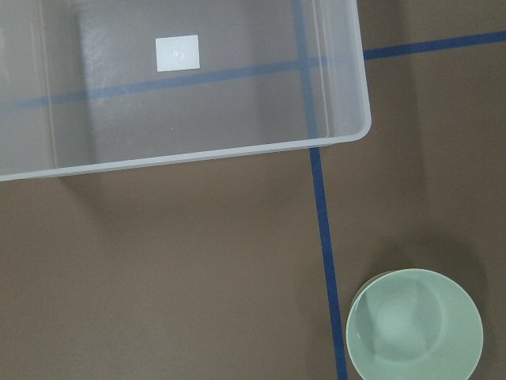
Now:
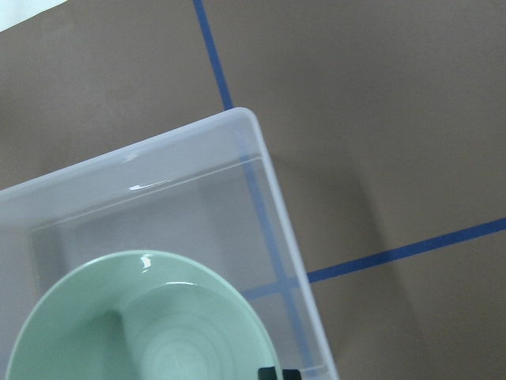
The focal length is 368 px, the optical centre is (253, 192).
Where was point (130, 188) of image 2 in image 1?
out of view
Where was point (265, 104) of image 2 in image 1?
out of view
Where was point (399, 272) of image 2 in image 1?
[411, 64]
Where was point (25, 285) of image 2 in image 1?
[28, 27]
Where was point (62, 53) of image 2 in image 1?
out of view
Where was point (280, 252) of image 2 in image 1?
[305, 31]
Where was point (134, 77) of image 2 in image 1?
out of view
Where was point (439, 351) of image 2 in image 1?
[430, 136]
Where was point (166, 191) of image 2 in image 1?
out of view
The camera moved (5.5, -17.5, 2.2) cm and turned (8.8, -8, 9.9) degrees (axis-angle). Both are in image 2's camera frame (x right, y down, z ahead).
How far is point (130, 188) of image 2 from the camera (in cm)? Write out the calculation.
In image 1: out of view, so can't triangulate
Depth ≈ 39.0 cm
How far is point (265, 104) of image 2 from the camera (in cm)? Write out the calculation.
In image 1: out of view, so can't triangulate
Depth ≈ 38.6 cm
